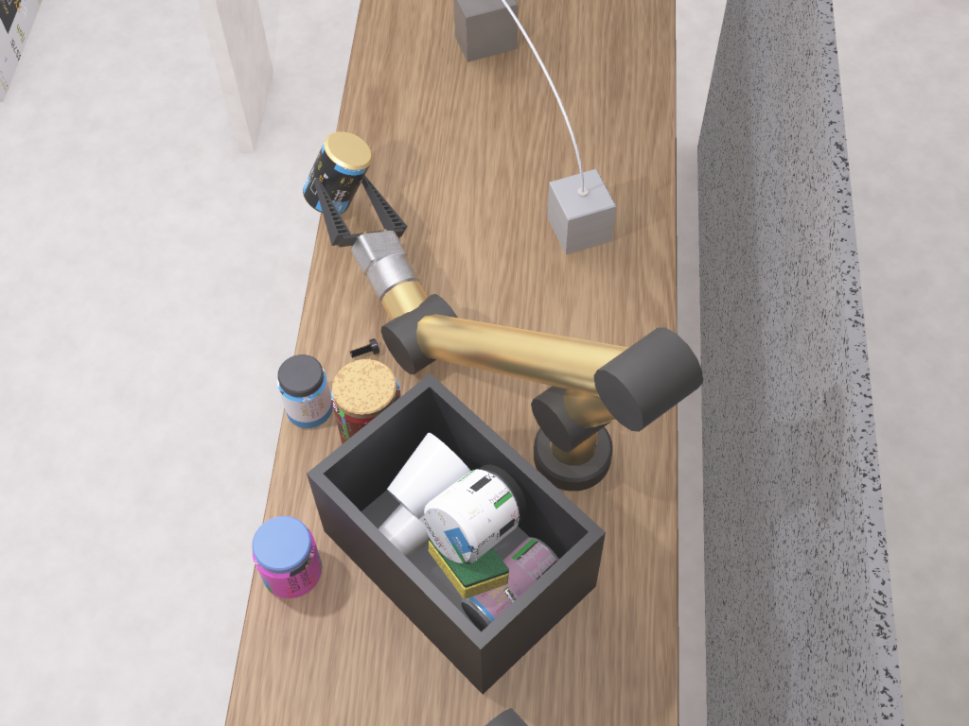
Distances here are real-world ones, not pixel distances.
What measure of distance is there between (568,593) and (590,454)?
0.669 feet

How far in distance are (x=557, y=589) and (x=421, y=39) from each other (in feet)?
3.47

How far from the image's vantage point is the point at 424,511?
1473 mm

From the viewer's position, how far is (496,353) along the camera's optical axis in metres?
1.51

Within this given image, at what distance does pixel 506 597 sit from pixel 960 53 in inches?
91.48

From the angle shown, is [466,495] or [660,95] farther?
[660,95]

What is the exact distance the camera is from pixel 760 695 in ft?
5.80

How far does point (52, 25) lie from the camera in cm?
325.0

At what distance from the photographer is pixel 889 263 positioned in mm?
2813

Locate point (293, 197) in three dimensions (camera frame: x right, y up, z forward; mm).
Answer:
(-456, 397, 2936)

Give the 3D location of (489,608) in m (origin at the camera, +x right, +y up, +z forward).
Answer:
(0.006, -0.296, 1.477)

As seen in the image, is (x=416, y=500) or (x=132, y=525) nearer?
(x=416, y=500)

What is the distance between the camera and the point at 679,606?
2.39 meters

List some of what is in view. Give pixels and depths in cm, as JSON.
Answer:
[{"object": "jar", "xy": [474, 513], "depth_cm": 143.2}]

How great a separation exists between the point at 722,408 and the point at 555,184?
28.03 inches

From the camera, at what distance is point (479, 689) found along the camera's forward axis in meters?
1.49

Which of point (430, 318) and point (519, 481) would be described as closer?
point (519, 481)

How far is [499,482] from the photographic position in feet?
4.81
